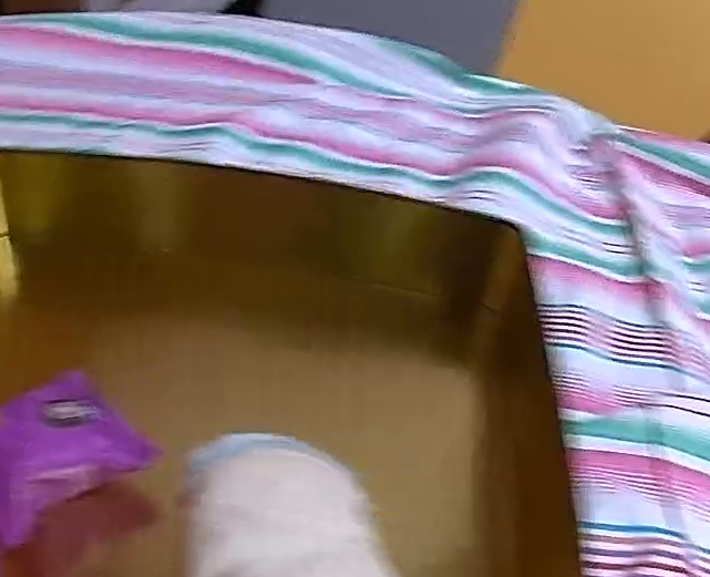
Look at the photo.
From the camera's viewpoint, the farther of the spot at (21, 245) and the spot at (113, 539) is the spot at (21, 245).
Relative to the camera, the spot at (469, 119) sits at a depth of 51 centimetres.
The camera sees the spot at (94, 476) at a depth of 21 centimetres.
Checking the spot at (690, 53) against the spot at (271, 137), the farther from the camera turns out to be the spot at (690, 53).
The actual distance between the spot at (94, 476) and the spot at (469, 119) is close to 39 centimetres.
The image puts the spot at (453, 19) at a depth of 97 centimetres.
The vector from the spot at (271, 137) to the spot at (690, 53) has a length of 78 centimetres.
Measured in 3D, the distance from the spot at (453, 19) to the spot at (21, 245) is 81 centimetres.
